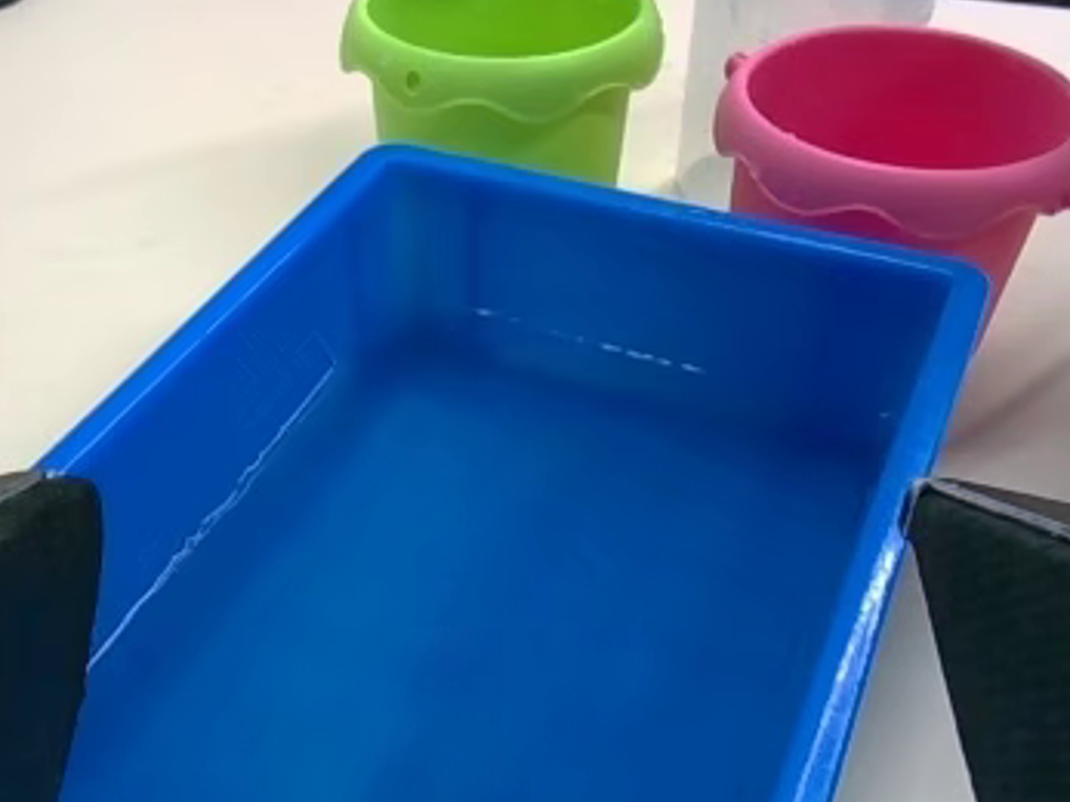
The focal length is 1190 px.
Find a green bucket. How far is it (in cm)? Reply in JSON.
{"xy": [562, 13], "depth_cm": 44.1}
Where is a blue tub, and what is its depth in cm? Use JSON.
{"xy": [507, 498], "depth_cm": 32.7}
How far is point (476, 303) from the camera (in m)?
0.378
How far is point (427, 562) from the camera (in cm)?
31.1
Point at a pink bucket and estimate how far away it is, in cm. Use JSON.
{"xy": [911, 137], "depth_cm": 39.3}
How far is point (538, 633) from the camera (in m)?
0.293
